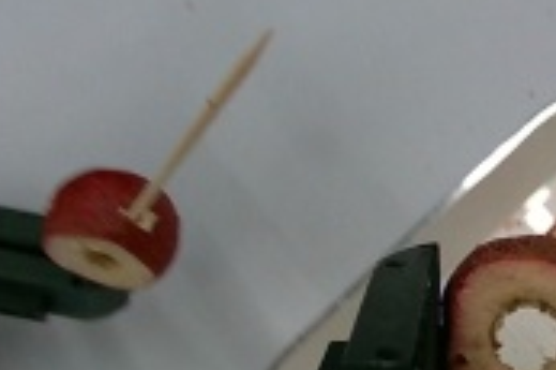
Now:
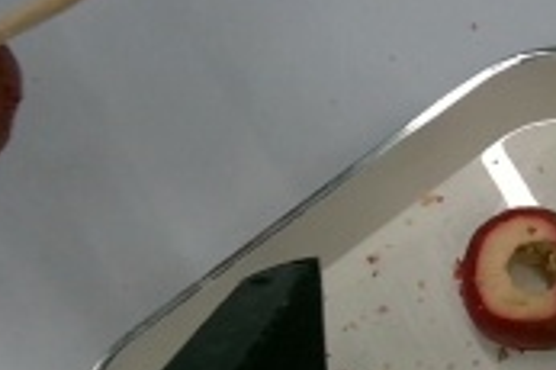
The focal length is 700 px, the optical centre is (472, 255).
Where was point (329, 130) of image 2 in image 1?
[426, 188]
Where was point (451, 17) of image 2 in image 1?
[512, 90]
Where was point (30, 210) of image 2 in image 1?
[206, 285]
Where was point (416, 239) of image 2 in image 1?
hidden
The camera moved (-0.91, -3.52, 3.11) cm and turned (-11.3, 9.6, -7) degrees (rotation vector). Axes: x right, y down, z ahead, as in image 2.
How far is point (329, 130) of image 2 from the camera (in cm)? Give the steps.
Match in image 1: (426, 188)
Lens distortion: small
Without the rotation = (426, 188) rotated by (11.3, -9.6, 7) degrees = (319, 27)
Disparity in y = 27 - 130 = -103 px
Pixels from centre = 27 - 255 = -228 px
Depth = (focal length * move down - pixels from centre * move ahead) / disparity = (700 * (-3.52) - (-228) * 3.11) / (-103) = (-2464 - (-709.08)) / (-103) = -1754.92 / (-103) = 17.0 cm
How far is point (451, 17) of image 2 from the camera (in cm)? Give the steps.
Match in image 1: (512, 90)
Lens distortion: small
Without the rotation = (512, 90) rotated by (11.3, -9.6, 7) degrees = (423, -66)
Disparity in y = -66 - 17 = -83 px
Pixels from centre = -66 - 255 = -321 px
Depth = (focal length * move down - pixels from centre * move ahead) / disparity = (700 * (-3.52) - (-321) * 3.11) / (-83) = (-2464 - (-998.31)) / (-83) = -1465.69 / (-83) = 17.7 cm
